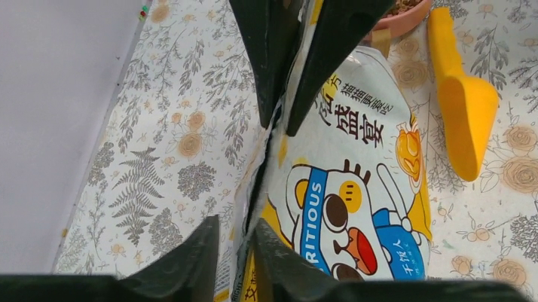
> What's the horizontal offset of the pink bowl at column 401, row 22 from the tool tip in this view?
Right: 19.8 centimeters
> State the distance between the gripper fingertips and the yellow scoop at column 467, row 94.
30.9 centimeters
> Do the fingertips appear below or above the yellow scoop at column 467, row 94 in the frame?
Below
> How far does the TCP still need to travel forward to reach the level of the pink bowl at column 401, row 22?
31.9 centimeters
